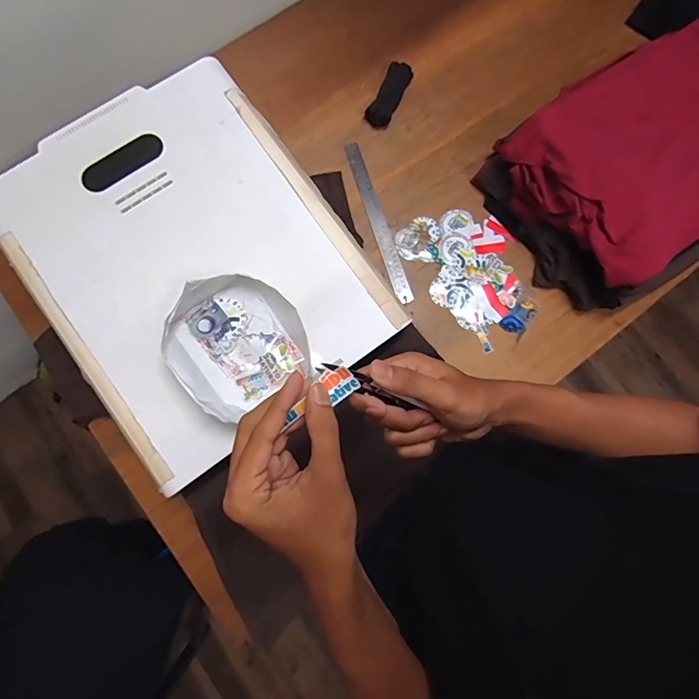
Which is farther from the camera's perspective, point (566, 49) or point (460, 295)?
point (566, 49)

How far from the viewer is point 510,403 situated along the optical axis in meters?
0.35

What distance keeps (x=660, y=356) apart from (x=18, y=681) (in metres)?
2.04

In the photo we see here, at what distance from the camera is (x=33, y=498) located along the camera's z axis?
1.47m

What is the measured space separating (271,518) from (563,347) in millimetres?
660

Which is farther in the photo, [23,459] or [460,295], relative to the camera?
[23,459]

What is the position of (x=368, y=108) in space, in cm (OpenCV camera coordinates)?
(3.7, -45.3, 80.0)

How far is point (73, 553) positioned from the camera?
1016 millimetres

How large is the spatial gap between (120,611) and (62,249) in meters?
0.92

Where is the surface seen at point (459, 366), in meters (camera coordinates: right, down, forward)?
(0.193, 0.030, 0.743)

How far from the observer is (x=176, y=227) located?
1.939 feet

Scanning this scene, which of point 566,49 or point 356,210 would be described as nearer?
point 356,210

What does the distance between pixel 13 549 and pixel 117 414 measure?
1.34m

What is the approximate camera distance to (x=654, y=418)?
384mm

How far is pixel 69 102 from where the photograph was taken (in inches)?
41.56

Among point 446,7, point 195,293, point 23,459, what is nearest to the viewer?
point 195,293

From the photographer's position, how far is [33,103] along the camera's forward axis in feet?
3.47

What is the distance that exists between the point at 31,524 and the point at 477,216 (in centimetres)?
169.8

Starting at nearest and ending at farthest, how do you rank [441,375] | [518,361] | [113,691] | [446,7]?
[441,375], [518,361], [446,7], [113,691]

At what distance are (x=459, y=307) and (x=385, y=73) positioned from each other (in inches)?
18.72

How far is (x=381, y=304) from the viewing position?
0.58m

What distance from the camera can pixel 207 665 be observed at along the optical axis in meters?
1.33

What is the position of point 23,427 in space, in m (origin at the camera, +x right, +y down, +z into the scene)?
(-1.141, 0.272, 1.491)
